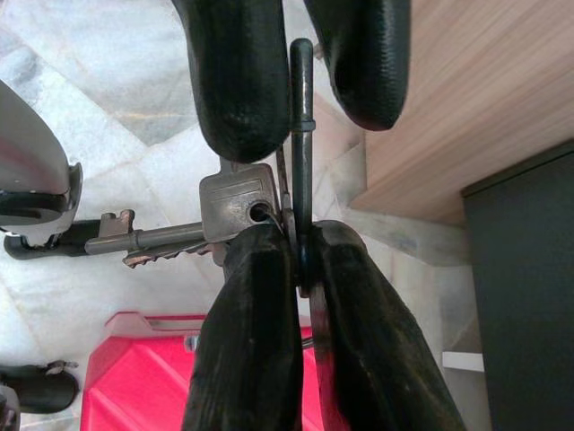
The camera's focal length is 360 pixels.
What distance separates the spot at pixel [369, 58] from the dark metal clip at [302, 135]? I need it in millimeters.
The straight-line distance between the spot at pixel [369, 58] and the dark metal clip at [302, 135] is 23 millimeters.
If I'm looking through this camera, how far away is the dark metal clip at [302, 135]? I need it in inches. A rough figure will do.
From the viewpoint of this photo, the dark metal clip at [302, 135] is 3 inches away.
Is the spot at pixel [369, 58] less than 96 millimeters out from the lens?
yep
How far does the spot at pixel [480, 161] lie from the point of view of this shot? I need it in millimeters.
Measured from the camera, the spot at pixel [480, 161] is 671 millimeters away.
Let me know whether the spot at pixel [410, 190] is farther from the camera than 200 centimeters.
nope
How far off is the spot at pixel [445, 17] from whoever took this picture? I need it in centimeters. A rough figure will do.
The z-distance from the camera to the spot at pixel [445, 17] is 66 centimeters.
